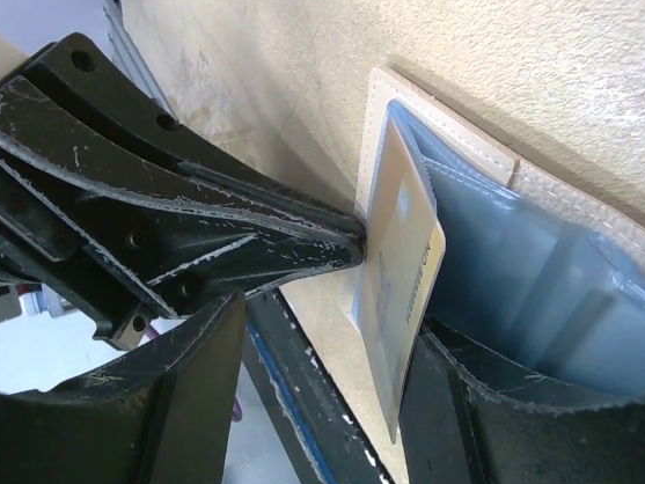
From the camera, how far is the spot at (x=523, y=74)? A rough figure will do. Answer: 98 mm.
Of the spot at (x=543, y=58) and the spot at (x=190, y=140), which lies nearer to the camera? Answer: The spot at (x=543, y=58).
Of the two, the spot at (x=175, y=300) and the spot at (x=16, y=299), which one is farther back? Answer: The spot at (x=16, y=299).
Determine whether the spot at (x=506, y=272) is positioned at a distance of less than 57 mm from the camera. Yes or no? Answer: No.
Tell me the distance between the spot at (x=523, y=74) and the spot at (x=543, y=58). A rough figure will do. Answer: 5 mm.
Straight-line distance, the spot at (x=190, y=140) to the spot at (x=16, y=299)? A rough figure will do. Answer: 1268 mm.
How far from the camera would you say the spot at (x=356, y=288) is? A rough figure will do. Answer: 180 mm.
